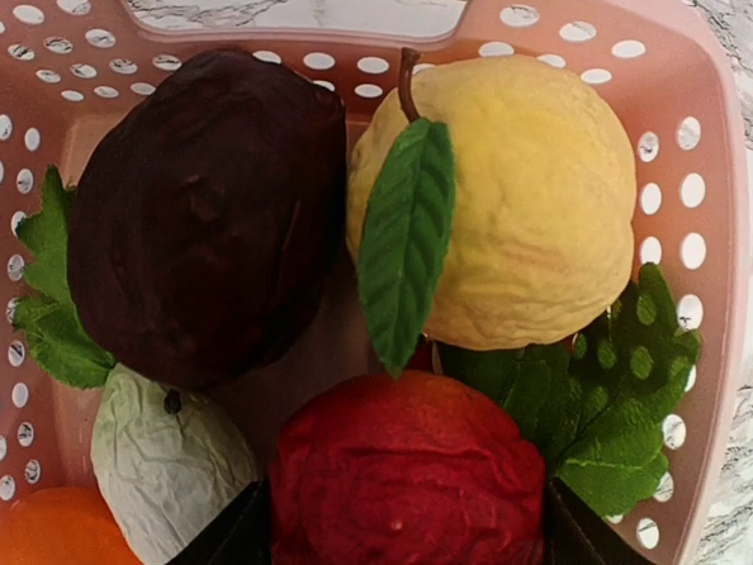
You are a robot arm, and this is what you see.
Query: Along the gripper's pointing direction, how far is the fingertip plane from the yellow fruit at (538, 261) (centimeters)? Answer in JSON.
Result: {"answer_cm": 0.8}
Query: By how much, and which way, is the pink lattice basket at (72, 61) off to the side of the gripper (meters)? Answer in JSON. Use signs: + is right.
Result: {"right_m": -0.096}
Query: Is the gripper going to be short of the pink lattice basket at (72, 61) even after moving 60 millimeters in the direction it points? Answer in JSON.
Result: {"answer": false}
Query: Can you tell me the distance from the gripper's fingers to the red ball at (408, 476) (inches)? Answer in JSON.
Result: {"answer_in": 1.2}
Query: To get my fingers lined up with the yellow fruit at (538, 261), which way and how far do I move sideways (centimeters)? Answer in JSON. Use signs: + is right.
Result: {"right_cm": 2.4}
